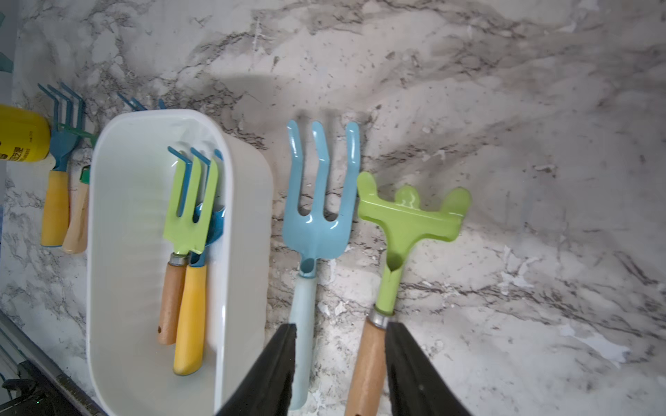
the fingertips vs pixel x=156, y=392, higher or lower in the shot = higher
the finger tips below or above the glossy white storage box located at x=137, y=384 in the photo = above
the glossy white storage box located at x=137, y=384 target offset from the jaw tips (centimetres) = left by 18.8; down by 15.2; forward by 6.3
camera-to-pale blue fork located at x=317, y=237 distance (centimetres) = 19.1
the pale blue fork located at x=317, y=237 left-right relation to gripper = left
